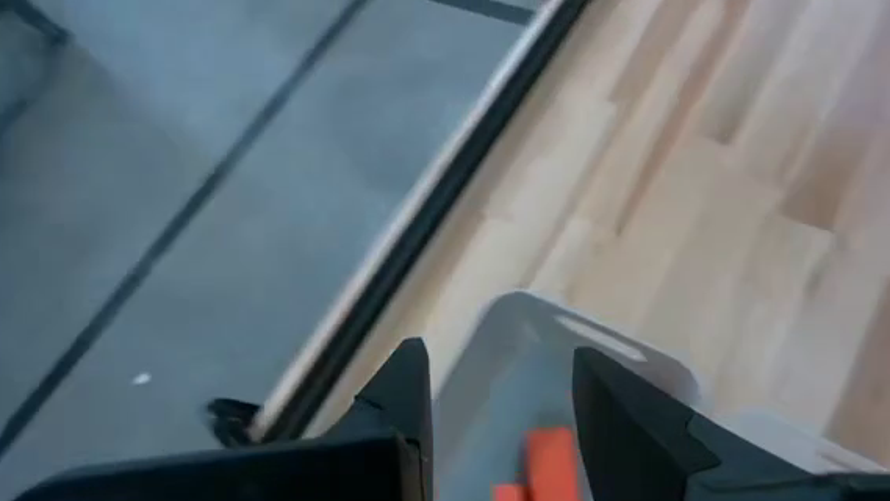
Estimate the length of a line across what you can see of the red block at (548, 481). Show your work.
Actual span: about 3.1 cm
Opposite edges: (528, 483), (577, 479)
Span in the image = sqrt((577 - 528)^2 + (483 - 479)^2) = 49 px
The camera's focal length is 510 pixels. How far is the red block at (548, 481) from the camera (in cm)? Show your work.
Depth = focal length * actual span / span in the image = 510 * 3.1 / 49 = 32.3 cm
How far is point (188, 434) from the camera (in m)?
1.39
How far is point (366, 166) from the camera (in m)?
1.62
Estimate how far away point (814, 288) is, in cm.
36.0
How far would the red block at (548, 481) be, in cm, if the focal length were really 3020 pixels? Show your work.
Depth = focal length * actual span / span in the image = 3020 * 3.1 / 49 = 191.1 cm
